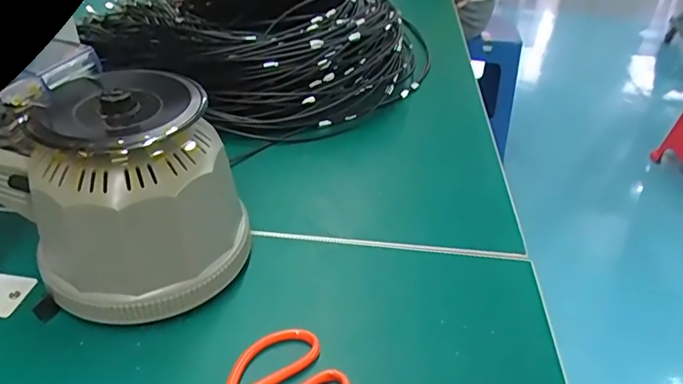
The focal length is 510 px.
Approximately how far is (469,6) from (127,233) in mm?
1602

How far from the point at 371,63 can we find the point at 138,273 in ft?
1.388

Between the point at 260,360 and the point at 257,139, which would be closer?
the point at 260,360

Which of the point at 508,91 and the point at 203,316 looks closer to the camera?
the point at 203,316

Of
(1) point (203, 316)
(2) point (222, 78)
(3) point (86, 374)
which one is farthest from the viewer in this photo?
(2) point (222, 78)

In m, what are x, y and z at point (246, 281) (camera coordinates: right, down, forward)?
(-0.078, 0.073, 0.418)

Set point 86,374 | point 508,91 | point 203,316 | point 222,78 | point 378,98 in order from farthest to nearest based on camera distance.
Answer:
point 508,91, point 378,98, point 222,78, point 203,316, point 86,374

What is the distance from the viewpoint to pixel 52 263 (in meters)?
0.370

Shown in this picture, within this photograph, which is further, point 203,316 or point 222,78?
point 222,78

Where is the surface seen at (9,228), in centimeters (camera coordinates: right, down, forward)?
(-29.2, 3.2, 44.8)

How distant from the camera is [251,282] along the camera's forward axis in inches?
16.41

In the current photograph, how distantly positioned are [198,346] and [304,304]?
0.085m

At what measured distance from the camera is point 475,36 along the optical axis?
1713 millimetres

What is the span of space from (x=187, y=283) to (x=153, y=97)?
0.454 ft

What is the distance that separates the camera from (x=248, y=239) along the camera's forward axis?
446mm

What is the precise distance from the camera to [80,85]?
382mm

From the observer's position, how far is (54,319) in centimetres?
37.8

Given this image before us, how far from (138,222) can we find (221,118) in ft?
0.889

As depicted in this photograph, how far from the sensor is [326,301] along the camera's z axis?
407 millimetres

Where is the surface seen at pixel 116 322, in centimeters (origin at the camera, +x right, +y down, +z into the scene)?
(-16.4, 9.5, 37.1)

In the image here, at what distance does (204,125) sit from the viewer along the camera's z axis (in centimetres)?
38.6

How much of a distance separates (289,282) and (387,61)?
39.9 cm

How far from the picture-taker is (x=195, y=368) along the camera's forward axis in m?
0.360
